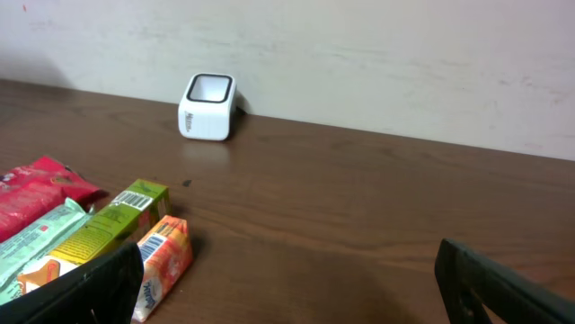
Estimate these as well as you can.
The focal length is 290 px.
closest to end effector among the white scanner and the orange carton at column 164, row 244: The orange carton.
